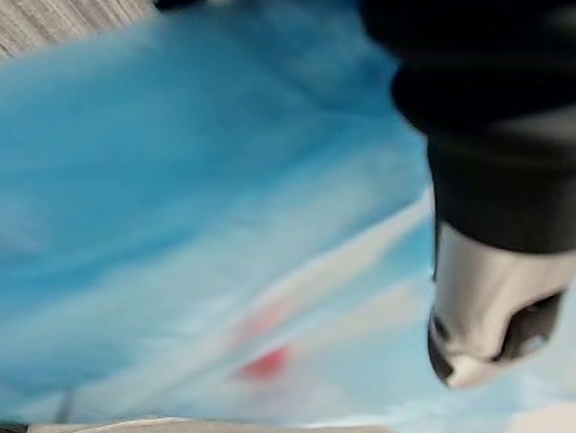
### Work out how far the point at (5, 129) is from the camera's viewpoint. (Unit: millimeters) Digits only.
136

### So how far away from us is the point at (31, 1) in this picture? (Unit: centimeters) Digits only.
89.3

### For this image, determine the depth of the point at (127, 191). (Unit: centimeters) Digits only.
15.3

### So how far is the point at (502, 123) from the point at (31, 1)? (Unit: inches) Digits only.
44.6

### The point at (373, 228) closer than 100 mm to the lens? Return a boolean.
False

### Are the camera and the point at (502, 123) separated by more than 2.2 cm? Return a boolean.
True

